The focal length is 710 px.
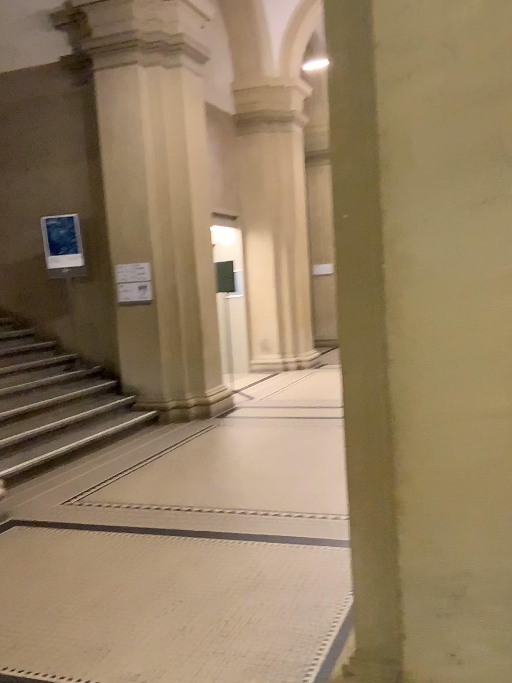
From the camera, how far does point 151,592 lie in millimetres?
3497

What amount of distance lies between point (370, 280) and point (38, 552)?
2.93 metres

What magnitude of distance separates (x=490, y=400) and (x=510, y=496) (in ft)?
0.89

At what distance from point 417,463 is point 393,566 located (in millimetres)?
444

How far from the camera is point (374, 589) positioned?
2.26 metres

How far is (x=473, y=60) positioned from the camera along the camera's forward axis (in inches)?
72.4

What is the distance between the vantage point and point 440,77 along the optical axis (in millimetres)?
1871

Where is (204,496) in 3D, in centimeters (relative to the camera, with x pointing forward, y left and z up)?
(494, 36, -109)

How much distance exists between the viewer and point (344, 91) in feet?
7.19

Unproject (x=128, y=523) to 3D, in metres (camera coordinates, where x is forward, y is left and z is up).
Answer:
(4.53, 0.82, -1.17)

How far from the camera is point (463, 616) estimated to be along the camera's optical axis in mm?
1998

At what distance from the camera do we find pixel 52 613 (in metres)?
3.35

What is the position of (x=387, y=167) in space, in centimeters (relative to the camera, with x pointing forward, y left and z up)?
(196, -36, 48)

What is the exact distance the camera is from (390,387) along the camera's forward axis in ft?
6.74

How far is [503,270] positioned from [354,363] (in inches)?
21.5

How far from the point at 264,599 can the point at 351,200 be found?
204cm

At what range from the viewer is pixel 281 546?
4012 mm

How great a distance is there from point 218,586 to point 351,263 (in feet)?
6.69
